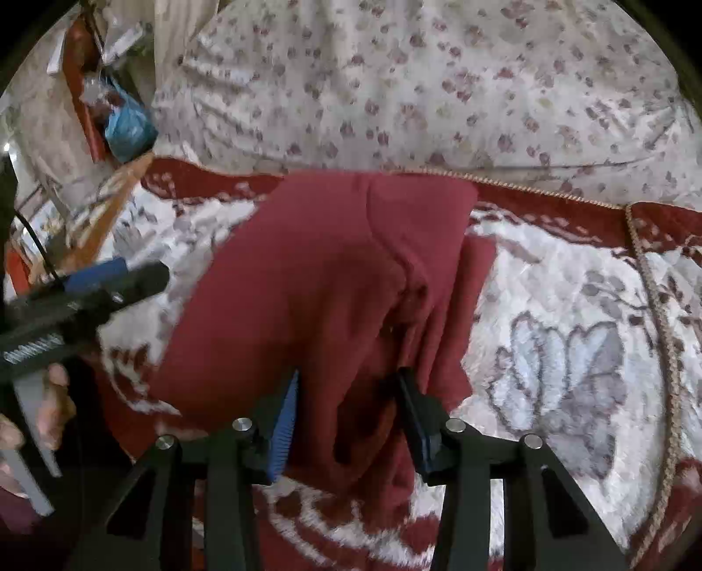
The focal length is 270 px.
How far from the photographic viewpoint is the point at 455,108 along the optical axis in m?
0.31

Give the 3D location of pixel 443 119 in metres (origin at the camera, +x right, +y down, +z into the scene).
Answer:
(0.147, -0.277, 0.322)

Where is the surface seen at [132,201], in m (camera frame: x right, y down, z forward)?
(-0.472, -0.221, 0.422)

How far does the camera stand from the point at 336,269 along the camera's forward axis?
0.466ft

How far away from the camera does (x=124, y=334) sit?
0.24 m

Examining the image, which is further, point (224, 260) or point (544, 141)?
point (544, 141)

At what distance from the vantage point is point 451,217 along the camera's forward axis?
159 millimetres

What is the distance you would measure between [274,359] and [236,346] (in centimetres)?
2.5

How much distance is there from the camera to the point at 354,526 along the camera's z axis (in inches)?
4.47

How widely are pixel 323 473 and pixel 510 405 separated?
11.8cm

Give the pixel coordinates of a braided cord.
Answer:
(658, 308)

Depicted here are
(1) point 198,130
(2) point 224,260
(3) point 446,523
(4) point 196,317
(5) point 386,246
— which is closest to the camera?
(3) point 446,523

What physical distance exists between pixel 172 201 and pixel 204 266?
35.1 cm

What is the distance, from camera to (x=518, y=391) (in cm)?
14.0

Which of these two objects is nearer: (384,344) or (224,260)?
(384,344)

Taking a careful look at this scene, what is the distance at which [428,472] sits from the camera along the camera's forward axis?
0.06 meters

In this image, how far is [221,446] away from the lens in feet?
0.21

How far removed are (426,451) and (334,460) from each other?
47mm
